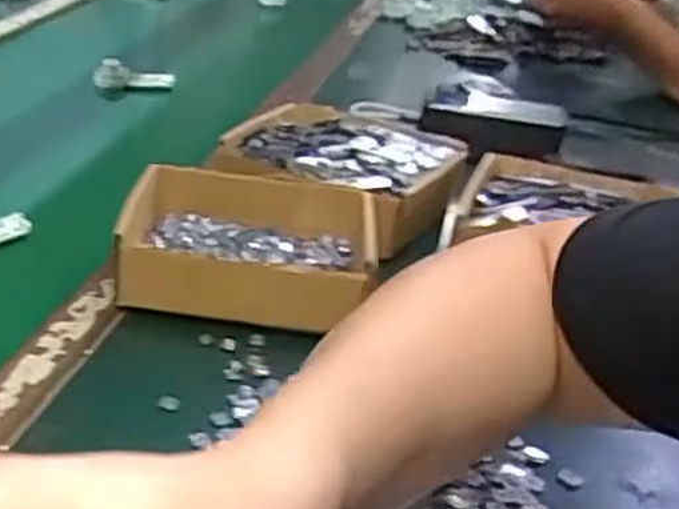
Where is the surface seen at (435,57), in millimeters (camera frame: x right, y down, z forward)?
(110, -249, 1157)

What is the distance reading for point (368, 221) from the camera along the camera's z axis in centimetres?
66.8

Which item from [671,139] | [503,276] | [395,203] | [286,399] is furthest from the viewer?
[671,139]

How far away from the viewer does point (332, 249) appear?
0.649 meters

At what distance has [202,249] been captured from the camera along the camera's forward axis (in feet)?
2.002

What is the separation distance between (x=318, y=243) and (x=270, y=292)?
0.122 metres

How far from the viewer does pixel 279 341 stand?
1.793ft

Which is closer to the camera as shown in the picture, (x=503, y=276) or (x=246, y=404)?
(x=503, y=276)

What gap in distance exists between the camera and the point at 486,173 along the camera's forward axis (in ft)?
2.386

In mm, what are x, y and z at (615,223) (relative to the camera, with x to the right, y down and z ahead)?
(110, -11, 393)

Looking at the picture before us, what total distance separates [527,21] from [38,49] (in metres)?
0.650

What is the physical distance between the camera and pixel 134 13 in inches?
47.94

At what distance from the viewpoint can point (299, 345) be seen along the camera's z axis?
0.547 metres

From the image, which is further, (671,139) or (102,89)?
(671,139)

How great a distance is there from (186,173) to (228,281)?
0.426 ft

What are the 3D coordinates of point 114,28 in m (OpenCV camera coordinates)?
(-0.311, -0.315, 1.136)

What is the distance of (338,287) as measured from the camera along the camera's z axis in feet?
1.743

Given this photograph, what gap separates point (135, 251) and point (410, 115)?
1.511ft

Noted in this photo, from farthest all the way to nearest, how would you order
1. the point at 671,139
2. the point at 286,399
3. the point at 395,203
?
the point at 671,139 → the point at 395,203 → the point at 286,399

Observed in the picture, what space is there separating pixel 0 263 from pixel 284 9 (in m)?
0.884

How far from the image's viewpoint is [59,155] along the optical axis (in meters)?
0.834

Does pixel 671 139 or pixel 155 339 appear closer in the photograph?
pixel 155 339

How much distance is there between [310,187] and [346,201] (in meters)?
0.029
